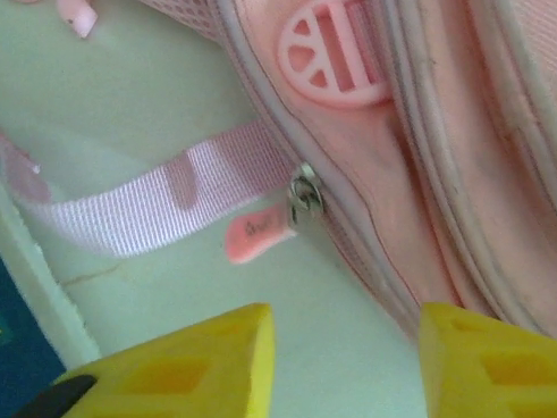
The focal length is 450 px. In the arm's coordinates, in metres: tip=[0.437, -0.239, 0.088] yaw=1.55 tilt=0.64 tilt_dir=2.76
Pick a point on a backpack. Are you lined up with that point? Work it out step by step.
Backpack: at (467, 65)
Spot straight below the gripper: (302, 283)
Offset right in the picture ≈ 0.036 m
Offset up in the picture ≈ 0.063 m
Picture right, in the arm's axes = (cos(yaw), sin(yaw)) = (cos(1.55), sin(1.55)) = (0.021, 1.000)
Picture up, in the arm's axes = (-sin(yaw), cos(yaw)) = (-1.000, 0.021)
Move = offset right * picture right + offset up * picture up = 0.036 * (0.021, 1.000) + 0.063 * (-1.000, 0.021) = (-0.062, 0.037) m
Target = tip + move = (0.437, -0.239) + (-0.062, 0.037) = (0.375, -0.202) m
Length of the move = sqrt((-0.062)^2 + 0.037^2) = 0.072 m
Lined up (within 0.02 m)? 0.072 >= 0.02, so no
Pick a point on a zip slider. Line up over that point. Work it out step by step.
Zip slider: at (253, 234)
Spot straight below the gripper: (302, 283)
Offset right in the picture ≈ -0.016 m
Offset up in the picture ≈ 0.018 m
Picture right, in the arm's axes = (cos(yaw), sin(yaw)) = (cos(1.55), sin(1.55)) = (0.021, 1.000)
Picture up, in the arm's axes = (-sin(yaw), cos(yaw)) = (-1.000, 0.021)
Move = offset right * picture right + offset up * picture up = -0.016 * (0.021, 1.000) + 0.018 * (-1.000, 0.021) = (-0.018, -0.016) m
Target = tip + move = (0.437, -0.239) + (-0.018, -0.016) = (0.419, -0.255) m
Length of the move = sqrt((-0.018)^2 + (-0.016)^2) = 0.024 m
Lined up before moving (within 0.02 m)? 0.024 >= 0.02, so no
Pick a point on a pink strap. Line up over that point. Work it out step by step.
Pink strap: at (238, 166)
Spot straight below the gripper: (302, 283)
Offset right in the picture ≈ -0.022 m
Offset up in the picture ≈ 0.040 m
Picture right, in the arm's axes = (cos(yaw), sin(yaw)) = (cos(1.55), sin(1.55)) = (0.021, 1.000)
Picture up, in the arm's axes = (-sin(yaw), cos(yaw)) = (-1.000, 0.021)
Move = offset right * picture right + offset up * picture up = -0.022 * (0.021, 1.000) + 0.040 * (-1.000, 0.021) = (-0.040, -0.021) m
Target = tip + move = (0.437, -0.239) + (-0.040, -0.021) = (0.397, -0.260) m
Length of the move = sqrt((-0.040)^2 + (-0.021)^2) = 0.045 m
Lined up before moving (within 0.02 m)? 0.045 >= 0.02, so no
